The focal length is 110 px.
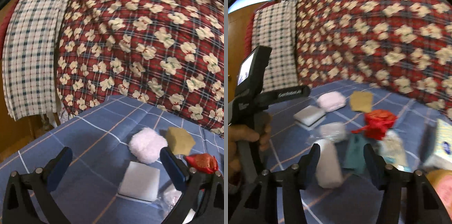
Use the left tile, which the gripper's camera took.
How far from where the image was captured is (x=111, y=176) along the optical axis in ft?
0.484

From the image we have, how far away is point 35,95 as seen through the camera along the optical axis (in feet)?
1.873

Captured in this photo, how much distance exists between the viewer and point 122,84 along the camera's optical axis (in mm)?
478

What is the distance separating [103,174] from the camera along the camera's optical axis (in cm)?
14.9

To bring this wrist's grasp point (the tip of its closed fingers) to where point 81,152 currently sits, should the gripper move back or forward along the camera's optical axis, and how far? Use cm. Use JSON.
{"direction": "forward", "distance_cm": 5.2}

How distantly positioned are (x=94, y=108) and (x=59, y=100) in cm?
52.8

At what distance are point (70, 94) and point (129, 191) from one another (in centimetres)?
63.6

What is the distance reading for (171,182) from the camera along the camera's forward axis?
0.137 m

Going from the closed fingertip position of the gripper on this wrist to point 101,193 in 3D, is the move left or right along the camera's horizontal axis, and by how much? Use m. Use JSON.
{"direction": "left", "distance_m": 0.021}

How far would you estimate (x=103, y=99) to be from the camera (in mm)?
554

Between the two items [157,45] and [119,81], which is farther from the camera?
[119,81]

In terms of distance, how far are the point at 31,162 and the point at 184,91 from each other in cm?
47.7

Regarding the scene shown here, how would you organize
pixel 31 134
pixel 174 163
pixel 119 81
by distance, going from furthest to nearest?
1. pixel 31 134
2. pixel 119 81
3. pixel 174 163

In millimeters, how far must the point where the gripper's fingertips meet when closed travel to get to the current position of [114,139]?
95

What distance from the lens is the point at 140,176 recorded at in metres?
0.127

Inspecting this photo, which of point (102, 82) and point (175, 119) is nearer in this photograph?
point (175, 119)

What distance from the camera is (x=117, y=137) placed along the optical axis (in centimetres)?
22.9

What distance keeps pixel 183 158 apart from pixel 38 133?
3.451 ft

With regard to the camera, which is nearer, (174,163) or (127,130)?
(174,163)

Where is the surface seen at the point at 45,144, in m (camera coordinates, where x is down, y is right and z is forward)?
(0.064, -0.138, 0.177)

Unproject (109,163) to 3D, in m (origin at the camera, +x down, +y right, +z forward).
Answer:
(0.090, -0.004, 0.170)

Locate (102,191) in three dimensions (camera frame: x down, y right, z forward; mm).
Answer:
(116, -16, 121)

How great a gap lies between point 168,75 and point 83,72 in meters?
0.427

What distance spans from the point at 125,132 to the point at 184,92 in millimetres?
269

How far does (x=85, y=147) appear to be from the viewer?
0.634 feet

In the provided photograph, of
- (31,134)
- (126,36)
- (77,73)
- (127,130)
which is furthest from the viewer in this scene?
(31,134)

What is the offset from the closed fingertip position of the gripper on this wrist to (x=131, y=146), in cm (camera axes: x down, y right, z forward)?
(2.2, 3.2, 6.0)
